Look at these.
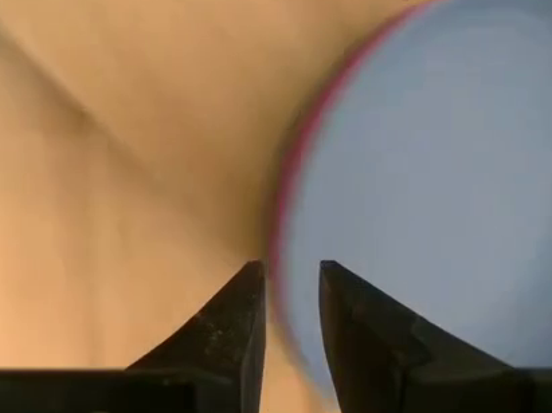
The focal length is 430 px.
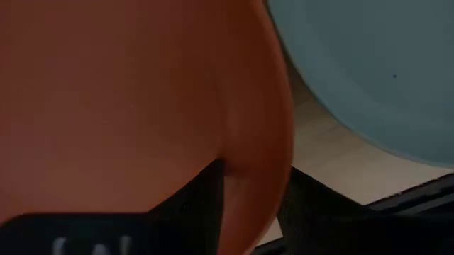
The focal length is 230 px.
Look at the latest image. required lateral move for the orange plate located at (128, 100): left
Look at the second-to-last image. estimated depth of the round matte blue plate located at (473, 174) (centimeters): 21
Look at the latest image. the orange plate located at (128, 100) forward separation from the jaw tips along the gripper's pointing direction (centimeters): 1
